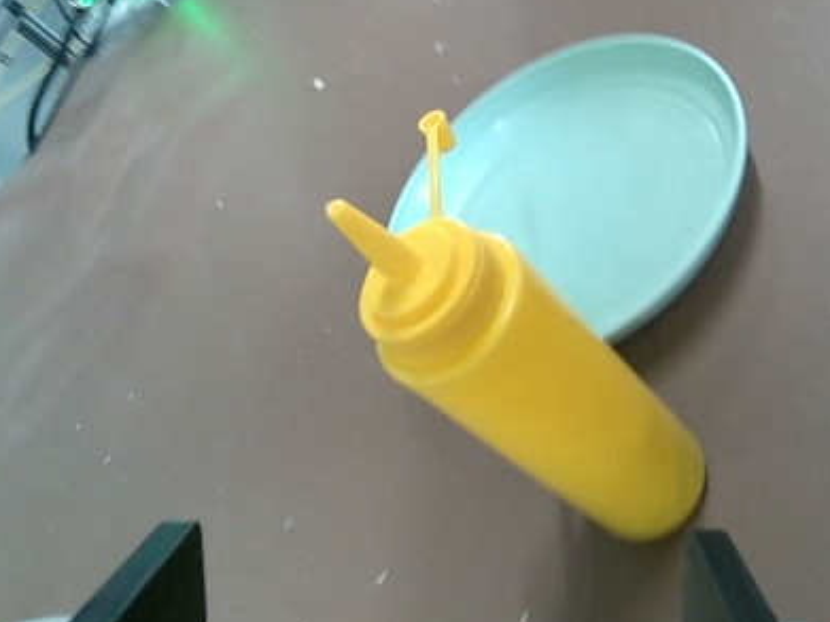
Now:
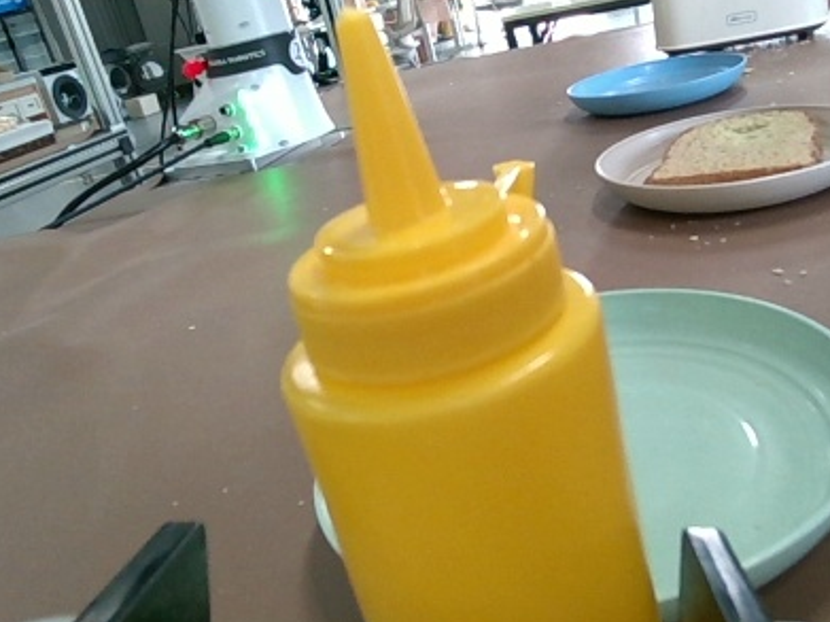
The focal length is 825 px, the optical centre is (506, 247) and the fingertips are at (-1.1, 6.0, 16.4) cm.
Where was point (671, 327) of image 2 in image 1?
[590, 77]
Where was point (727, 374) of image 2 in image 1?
[638, 101]
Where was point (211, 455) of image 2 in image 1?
[302, 306]
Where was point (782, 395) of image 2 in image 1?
[677, 107]
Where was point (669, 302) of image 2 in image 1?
[583, 59]
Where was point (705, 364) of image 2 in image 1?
[622, 96]
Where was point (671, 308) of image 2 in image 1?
[585, 64]
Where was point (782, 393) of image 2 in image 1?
[676, 105]
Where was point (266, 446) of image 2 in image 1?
[336, 283]
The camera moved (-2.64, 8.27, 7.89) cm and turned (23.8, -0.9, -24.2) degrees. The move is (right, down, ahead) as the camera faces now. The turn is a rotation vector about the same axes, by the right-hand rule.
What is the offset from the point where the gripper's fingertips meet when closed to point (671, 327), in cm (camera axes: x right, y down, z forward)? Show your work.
Match in image 1: (590, 77)
Lens distortion: small
Corrected for the turn = (590, 77) rotated by (-23.8, 0.9, 24.2) degrees = (594, 468)
Parallax in y = 468 - 327 = 141 px
Pixels from centre = 468 - 247 = 221 px
Depth = (focal length × move down - pixels from centre × move ahead) / parallax = (825 × 8.27 - 221 × 7.89) / 141 = (6822.75 - 1743.69) / 141 = 5079.06 / 141 = 36.0 cm
Right of the camera = (x - centre x) × depth / focal length = (671 - 506) × 36.0 / 825 = 7.2 cm
Down from the camera = (y - centre y) × depth / focal length = (327 - 247) × 36.0 / 825 = 3.5 cm
Offset = (right, down, depth) - fingertips = (7.2, 3.5, 36.0) - (-1.1, 6.0, 16.4) = (8.3, -2.5, 19.6) cm
Would the fingertips close on that exact spot? no
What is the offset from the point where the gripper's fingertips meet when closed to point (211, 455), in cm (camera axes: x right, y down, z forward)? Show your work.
Match in image 1: (302, 306)
Lens distortion: small
Corrected for the turn = (302, 306) rotated by (-23.8, 0.9, 24.2) degrees = (212, 569)
Parallax in y = 569 - 455 = 114 px
Pixels from centre = 569 - 247 = 322 px
Depth = (focal length × move down - pixels from centre × move ahead) / parallax = (825 × 8.27 - 322 × 7.89) / 114 = (6822.75 - 2540.58) / 114 = 4282.17 / 114 = 37.6 cm
Right of the camera = (x - centre x) × depth / focal length = (211 - 506) × 37.6 / 825 = -13.4 cm
Down from the camera = (y - centre y) × depth / focal length = (455 - 247) × 37.6 / 825 = 9.5 cm
Offset = (right, down, depth) - fingertips = (-13.4, 9.5, 37.6) - (-1.1, 6.0, 16.4) = (-12.3, 3.5, 21.2) cm
Would the fingertips close on that exact spot? no
